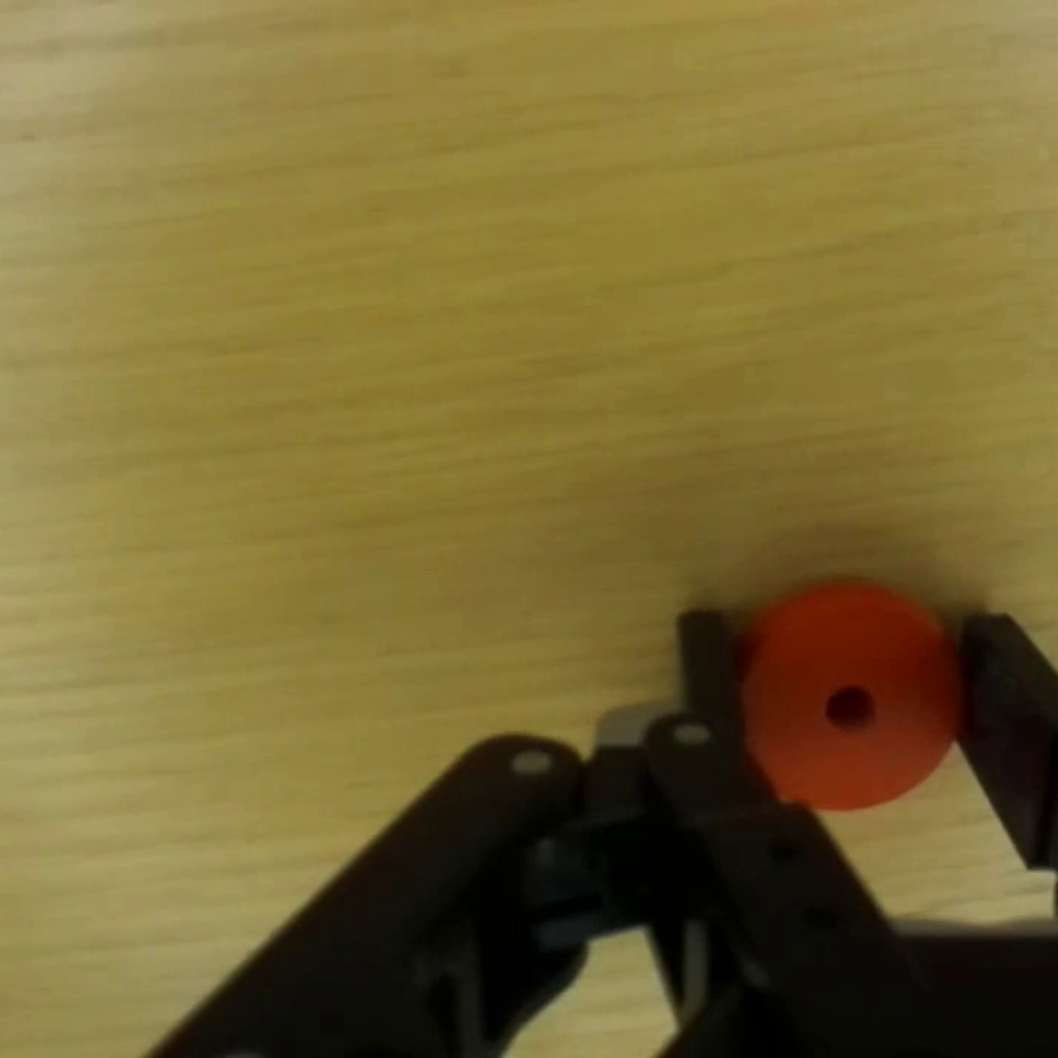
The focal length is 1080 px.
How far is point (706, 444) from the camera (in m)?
0.160
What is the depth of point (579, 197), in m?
0.148
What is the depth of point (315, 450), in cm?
15.7
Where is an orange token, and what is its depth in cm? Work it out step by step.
Pixel: (848, 651)
Opposite edges: (851, 582), (851, 808)
Apparent span = 808 - 582 = 226 px
Physical span: about 3.4 cm
Distance = focal length * physical span / apparent span = 1080 * 3.4 / 226 = 16.2 cm
